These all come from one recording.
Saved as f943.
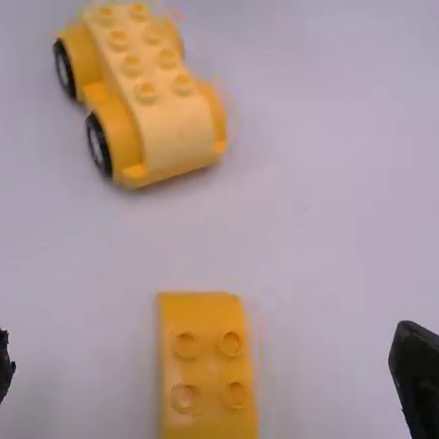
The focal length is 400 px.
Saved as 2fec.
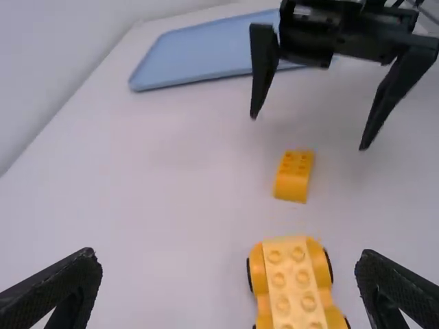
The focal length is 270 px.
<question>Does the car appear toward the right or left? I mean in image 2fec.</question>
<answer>Right.</answer>
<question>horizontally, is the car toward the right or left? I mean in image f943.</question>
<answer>Left.</answer>
